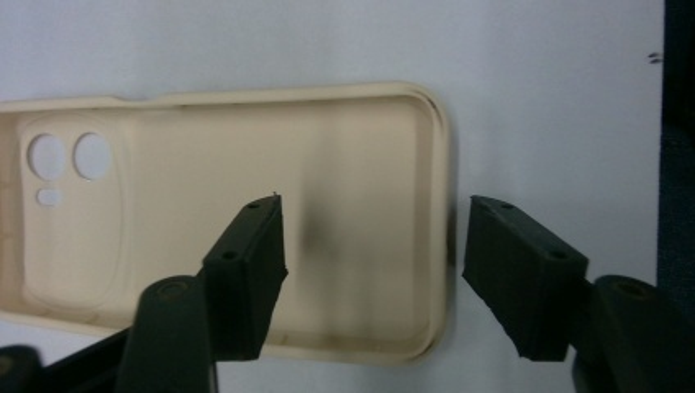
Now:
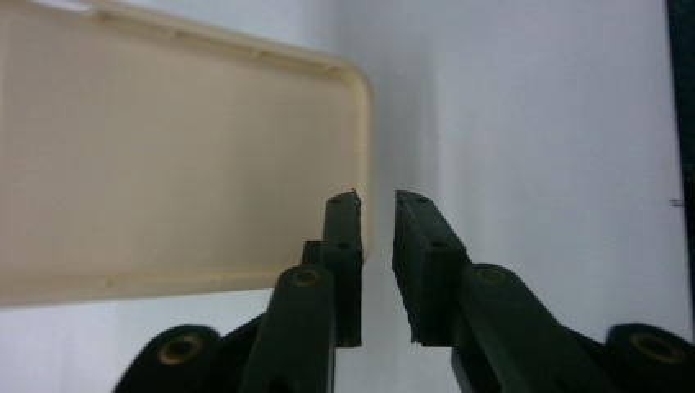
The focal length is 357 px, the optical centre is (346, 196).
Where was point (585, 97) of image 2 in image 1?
out of view
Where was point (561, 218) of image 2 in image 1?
[518, 82]
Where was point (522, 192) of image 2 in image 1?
[468, 47]
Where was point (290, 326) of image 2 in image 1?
on the gripper
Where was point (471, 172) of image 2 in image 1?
[400, 21]
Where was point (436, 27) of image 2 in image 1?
out of view
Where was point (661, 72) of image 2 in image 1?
out of view
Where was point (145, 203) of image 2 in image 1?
out of view
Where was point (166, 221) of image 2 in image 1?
out of view
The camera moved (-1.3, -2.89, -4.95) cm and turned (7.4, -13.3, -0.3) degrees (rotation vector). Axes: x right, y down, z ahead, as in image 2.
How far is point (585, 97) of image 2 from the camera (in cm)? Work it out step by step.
In image 1: out of view, so can't triangulate
Depth by eye ≈ 14.1 cm
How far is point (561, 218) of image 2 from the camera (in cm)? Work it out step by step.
In image 1: (518, 82)
Lens distortion: small
With the camera's turn undone = (518, 82) rotated by (-7.4, 13.3, 0.3) degrees = (627, 119)
Shift in y = 119 − 218 = -99 px
Pixels from centre = 119 − 196 = -77 px
Depth = (focal length × move down − pixels from centre × move ahead) ÷ shift = (357 × (-2.89) − (-77) × (-4.95)) ÷ (-99) = (-1031.73 − 381.15) ÷ (-99) = -1412.88 ÷ (-99) = 14.3 cm
